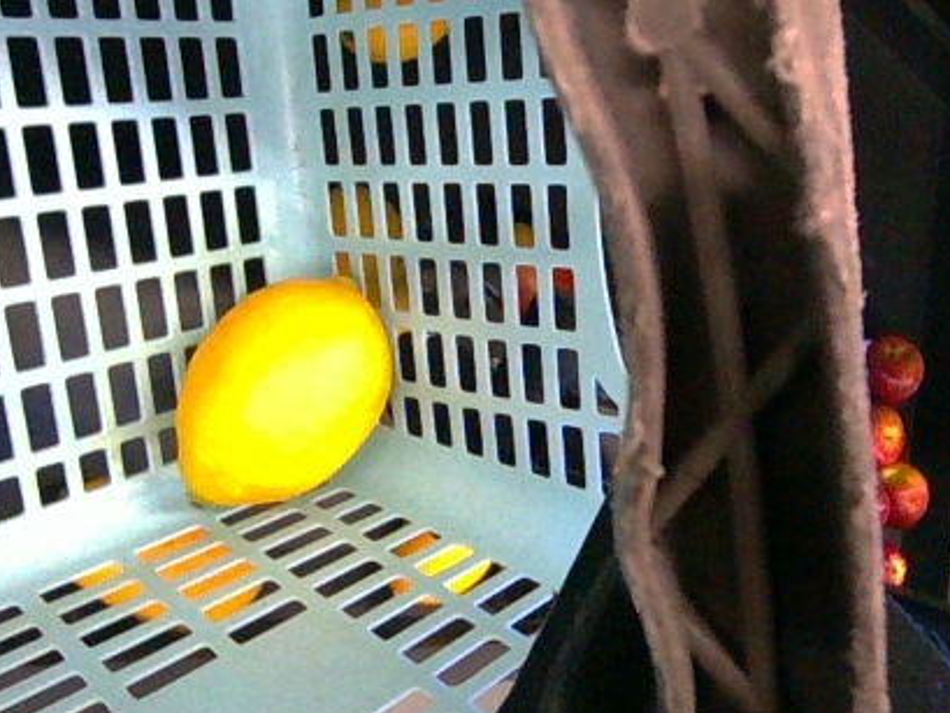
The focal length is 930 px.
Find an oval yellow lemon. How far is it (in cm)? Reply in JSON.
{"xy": [286, 389], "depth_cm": 31.0}
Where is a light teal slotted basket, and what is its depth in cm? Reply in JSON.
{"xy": [70, 186], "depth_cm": 29.0}
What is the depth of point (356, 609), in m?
0.28
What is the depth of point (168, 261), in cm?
31.7
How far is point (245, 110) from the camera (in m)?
0.33
